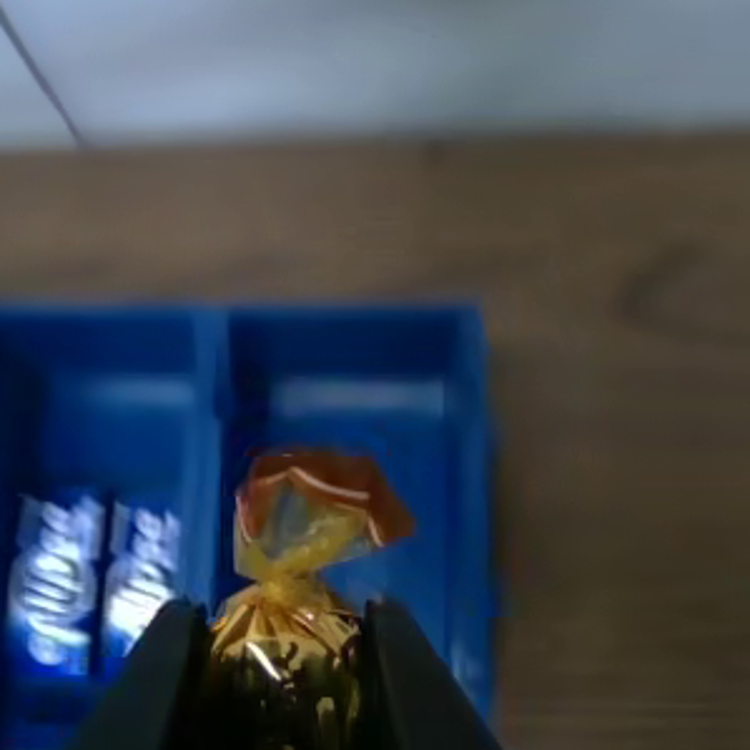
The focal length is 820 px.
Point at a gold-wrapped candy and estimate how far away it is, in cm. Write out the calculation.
Position in the image: (319, 512)
Edge pixels: (222, 612), (361, 637)
Apparent size = √((361 - 222)² + (637 - 612)²) = 141 px
True size ≈ 1.6 cm
Depth = focal length · true size / apparent size = 820 · 1.6 / 141 = 9.3 cm
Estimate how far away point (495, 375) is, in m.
0.37
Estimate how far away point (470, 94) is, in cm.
36.4
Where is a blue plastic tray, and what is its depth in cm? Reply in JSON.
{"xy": [124, 400], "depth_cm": 37.0}
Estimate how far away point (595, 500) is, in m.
0.35
